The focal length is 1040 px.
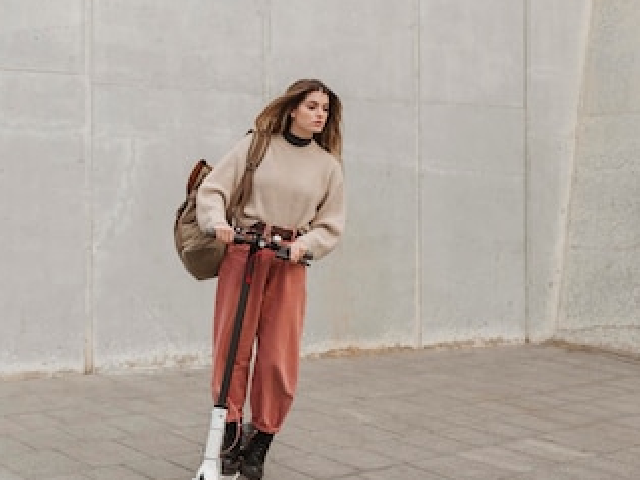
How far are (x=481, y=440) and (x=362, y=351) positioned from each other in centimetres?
280

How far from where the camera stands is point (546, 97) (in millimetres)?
9061

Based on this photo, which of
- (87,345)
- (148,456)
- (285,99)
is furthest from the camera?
(87,345)

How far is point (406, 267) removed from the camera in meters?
8.44

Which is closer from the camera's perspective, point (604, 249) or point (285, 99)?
point (285, 99)

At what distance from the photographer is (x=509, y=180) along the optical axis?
8.92 m

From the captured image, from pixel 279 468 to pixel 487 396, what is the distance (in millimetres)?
2225

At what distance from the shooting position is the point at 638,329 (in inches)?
334

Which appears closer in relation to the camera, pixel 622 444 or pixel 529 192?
pixel 622 444

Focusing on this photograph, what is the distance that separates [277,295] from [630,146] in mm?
5315

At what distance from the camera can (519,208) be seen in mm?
8996

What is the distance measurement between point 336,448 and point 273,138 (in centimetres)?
181

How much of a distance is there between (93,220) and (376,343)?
2.48m

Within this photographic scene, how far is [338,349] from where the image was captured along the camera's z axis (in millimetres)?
8167

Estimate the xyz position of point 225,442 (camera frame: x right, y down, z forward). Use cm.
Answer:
(-40, 86, 443)

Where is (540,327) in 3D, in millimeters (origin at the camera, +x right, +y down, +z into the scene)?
(1981, 793, 9189)

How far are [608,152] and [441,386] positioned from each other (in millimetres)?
3057

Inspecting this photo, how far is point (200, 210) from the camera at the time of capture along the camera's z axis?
415 cm

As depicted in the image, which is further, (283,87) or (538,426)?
(283,87)

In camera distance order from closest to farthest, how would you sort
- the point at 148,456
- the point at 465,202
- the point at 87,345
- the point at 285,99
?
1. the point at 285,99
2. the point at 148,456
3. the point at 87,345
4. the point at 465,202

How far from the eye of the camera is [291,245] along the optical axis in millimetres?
4064

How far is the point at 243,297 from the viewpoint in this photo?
414 centimetres

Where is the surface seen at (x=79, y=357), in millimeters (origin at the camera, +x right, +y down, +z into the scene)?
(-1610, 798, 7174)
